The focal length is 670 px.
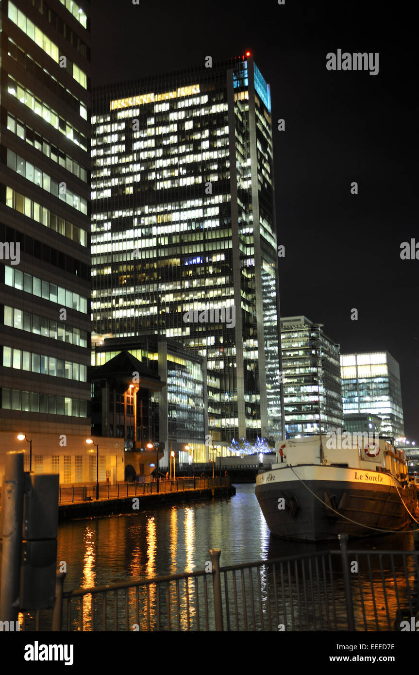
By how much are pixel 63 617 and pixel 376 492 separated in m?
20.4

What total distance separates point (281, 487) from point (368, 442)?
6.25 m

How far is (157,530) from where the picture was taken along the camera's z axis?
41938 millimetres

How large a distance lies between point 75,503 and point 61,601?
4238 centimetres

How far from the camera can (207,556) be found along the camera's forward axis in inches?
1160

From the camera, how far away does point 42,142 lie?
70.1 metres

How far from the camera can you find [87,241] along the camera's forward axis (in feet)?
259

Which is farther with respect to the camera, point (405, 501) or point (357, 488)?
point (405, 501)

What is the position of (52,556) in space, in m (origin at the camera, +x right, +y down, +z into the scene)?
(-1.30, 1.81, 5.59)

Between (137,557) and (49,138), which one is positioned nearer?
(137,557)

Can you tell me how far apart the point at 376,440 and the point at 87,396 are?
4645 centimetres

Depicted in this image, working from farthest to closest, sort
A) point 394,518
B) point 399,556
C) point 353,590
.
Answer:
point 394,518
point 399,556
point 353,590

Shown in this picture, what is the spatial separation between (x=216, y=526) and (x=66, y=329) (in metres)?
35.6

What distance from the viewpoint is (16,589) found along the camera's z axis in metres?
5.30

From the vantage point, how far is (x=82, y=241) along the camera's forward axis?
3051 inches

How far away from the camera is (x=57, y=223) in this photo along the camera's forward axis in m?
72.1

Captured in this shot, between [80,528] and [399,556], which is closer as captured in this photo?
[399,556]

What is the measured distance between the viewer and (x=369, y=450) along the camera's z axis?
35844 mm

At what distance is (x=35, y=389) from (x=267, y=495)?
38.0 meters

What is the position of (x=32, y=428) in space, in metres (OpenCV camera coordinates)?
(-17.19, 8.81, 65.62)

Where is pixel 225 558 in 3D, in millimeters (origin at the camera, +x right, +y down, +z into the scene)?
(662, 9420, 28734)

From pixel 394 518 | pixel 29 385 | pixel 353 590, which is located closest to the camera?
pixel 353 590

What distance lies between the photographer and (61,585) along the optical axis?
791 cm
